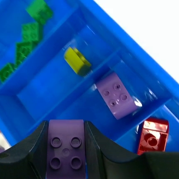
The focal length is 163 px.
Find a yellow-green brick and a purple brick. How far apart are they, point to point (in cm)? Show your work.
Yellow-green brick: at (77, 61), depth ≈ 22.2 cm
Purple brick: at (117, 96), depth ≈ 21.3 cm
Offset across the image ≈ 7.0 cm
Depth offset = 22.2 − 21.3 = 0.9 cm
Distance = √(offset across the image² + depth offset²) = √(7.0² + 0.9²) = 7.1 cm
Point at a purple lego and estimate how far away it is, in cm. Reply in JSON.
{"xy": [66, 159], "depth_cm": 12.1}
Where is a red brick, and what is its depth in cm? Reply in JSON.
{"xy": [152, 135], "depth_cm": 21.6}
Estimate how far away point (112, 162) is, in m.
0.053
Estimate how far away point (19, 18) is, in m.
0.269
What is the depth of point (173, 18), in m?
0.232
